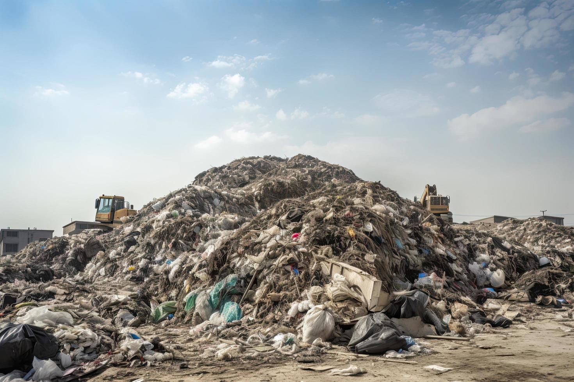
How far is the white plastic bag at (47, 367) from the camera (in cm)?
368.8
